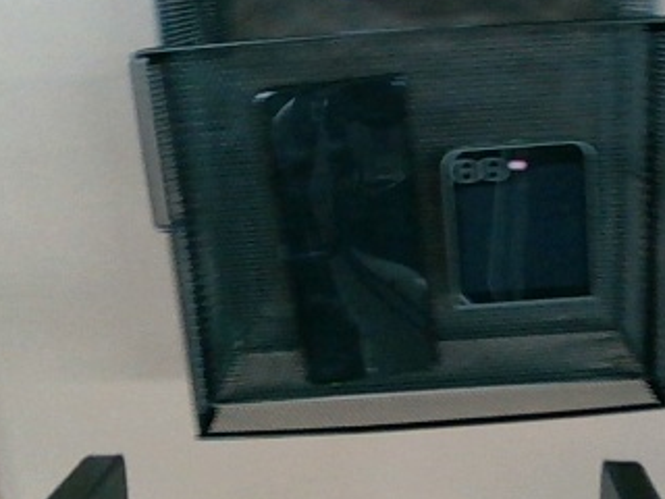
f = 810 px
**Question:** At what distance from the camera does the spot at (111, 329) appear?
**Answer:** 58.9 centimeters.

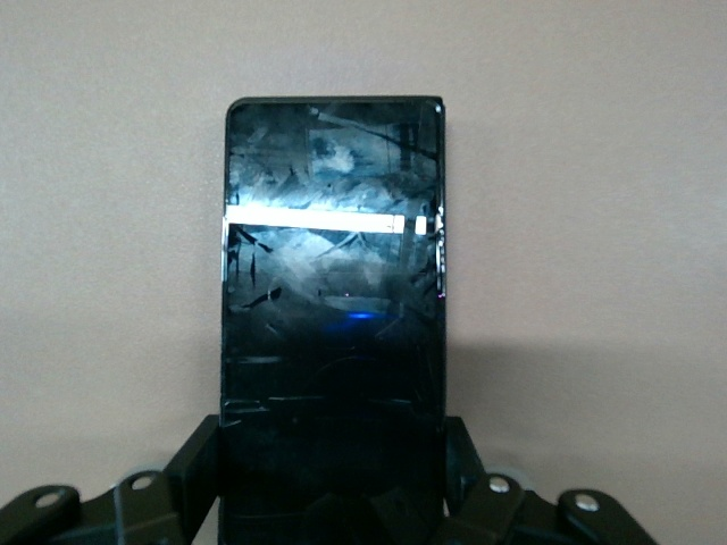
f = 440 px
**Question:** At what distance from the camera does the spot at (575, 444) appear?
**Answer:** 15.8 centimeters.

